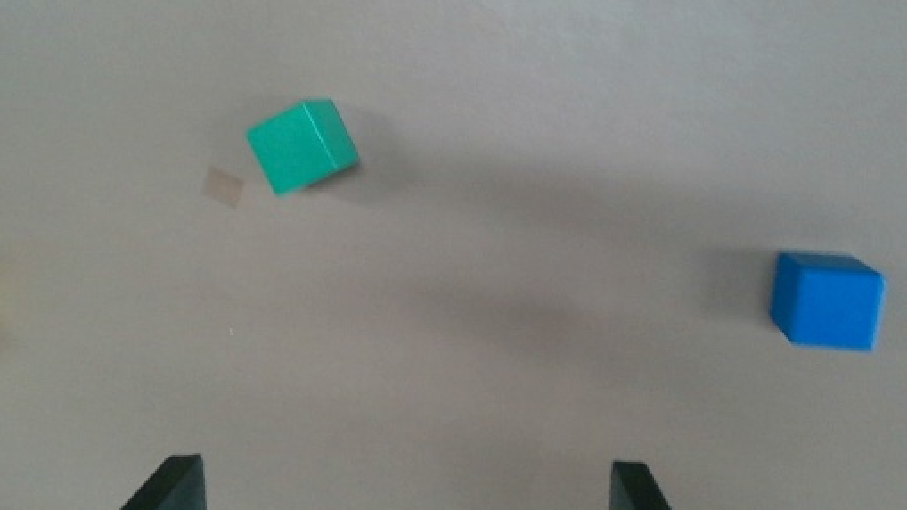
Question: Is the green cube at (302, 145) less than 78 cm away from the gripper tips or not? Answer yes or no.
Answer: yes

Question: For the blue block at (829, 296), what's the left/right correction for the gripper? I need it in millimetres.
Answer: 240 mm to the right

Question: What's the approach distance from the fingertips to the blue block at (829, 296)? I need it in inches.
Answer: 10.0 in

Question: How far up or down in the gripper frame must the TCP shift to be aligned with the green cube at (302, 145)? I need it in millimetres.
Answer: 77 mm up

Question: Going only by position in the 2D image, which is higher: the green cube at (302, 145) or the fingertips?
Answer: the green cube at (302, 145)

